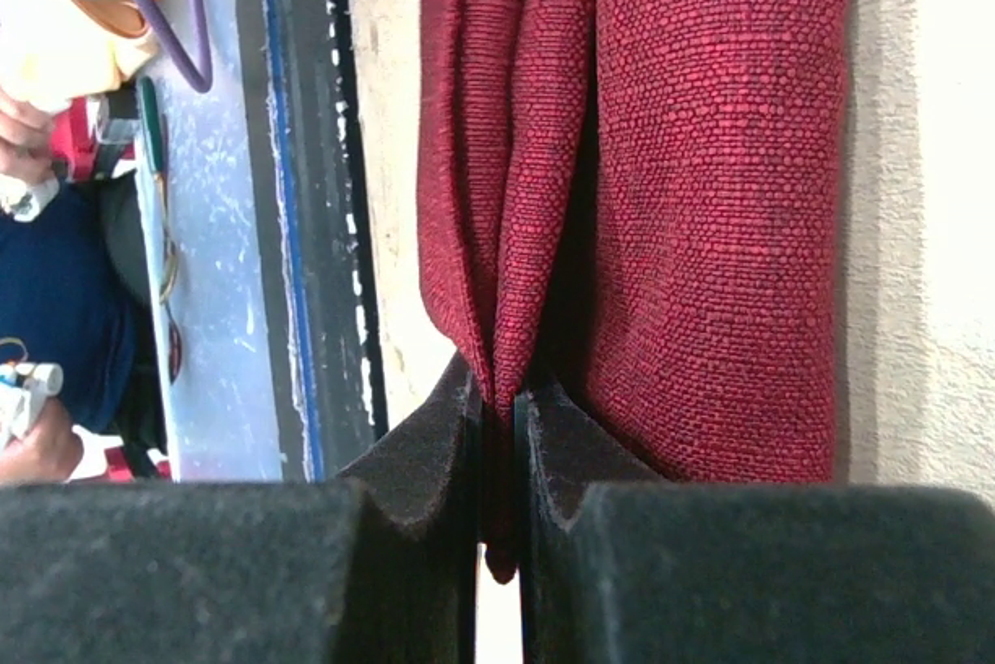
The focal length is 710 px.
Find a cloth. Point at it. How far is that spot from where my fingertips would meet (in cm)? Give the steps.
Where the fingertips would meet: pixel (498, 358), depth ≈ 15.0 cm
Cloth: pixel (633, 7), depth ≈ 10.0 cm
Forward = object depth − fingertip depth = 10.0 − 15.0 = -5.0 cm
Right of the fingertips ≈ 2.0 cm
Down from the fingertips ≈ -5.5 cm
Total distance = √(forward² + right² + down²) = √((-5.0)² + 2.0² + (-5.5)²) = 7.7 cm
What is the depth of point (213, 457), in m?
0.494
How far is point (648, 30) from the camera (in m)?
0.098
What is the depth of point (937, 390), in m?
0.087
